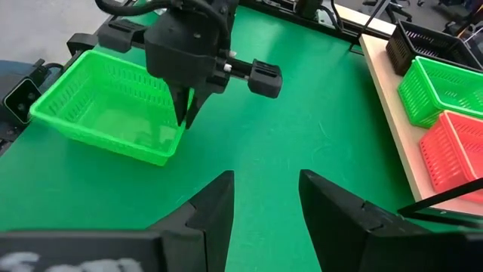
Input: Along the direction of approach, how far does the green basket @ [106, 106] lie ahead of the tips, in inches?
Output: 9 in
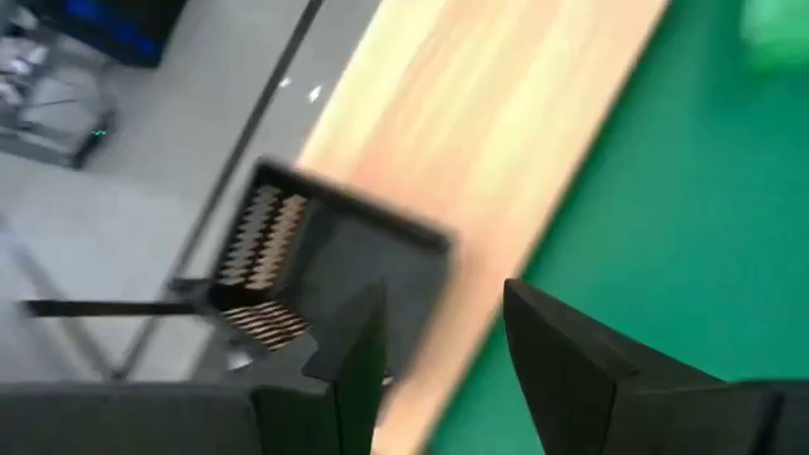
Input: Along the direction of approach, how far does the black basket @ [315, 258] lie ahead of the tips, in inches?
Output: 7 in
